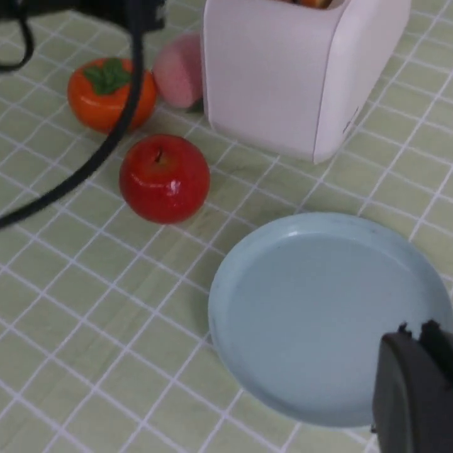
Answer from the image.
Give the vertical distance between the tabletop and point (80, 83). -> Its height is 0.06 m.
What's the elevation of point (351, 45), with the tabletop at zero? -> Its height is 0.15 m.
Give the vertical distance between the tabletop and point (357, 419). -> Its height is 0.00 m.
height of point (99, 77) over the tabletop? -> Its height is 0.06 m.
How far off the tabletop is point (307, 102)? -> Its height is 0.10 m.
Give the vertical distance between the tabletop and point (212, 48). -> It's 0.13 m up.
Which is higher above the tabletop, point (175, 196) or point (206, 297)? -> Point (175, 196) is higher.
